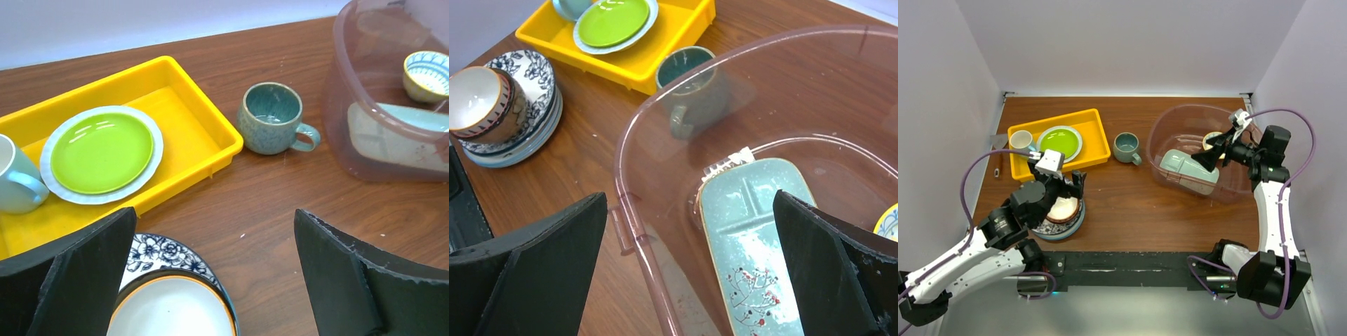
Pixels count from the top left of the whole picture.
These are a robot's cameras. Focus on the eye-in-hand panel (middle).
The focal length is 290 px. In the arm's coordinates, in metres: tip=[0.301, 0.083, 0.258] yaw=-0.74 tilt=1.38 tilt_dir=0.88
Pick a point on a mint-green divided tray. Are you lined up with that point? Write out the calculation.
Mint-green divided tray: at (761, 240)
Going straight down, the gripper lands at: (734, 268)
Gap right in the picture: about 0.035 m
Gap up in the picture: about 0.033 m
Picture right, in the arm's axes = (cos(yaw), sin(yaw)) = (cos(-0.74), sin(-0.74)) = (0.738, -0.674)
Picture up, in the arm's axes = (-sin(yaw), cos(yaw)) = (0.674, 0.738)
Move = gap right * picture right + gap up * picture up = 0.035 * (0.738, -0.674) + 0.033 * (0.674, 0.738) = (0.048, 0.001) m
Target = tip + move = (0.301, 0.083) + (0.048, 0.001) = (0.349, 0.084) m
Length of the move = sqrt(0.048^2 + 0.001^2) = 0.048 m
Lined up (within 0.02 m)? 0.048 >= 0.02, so no
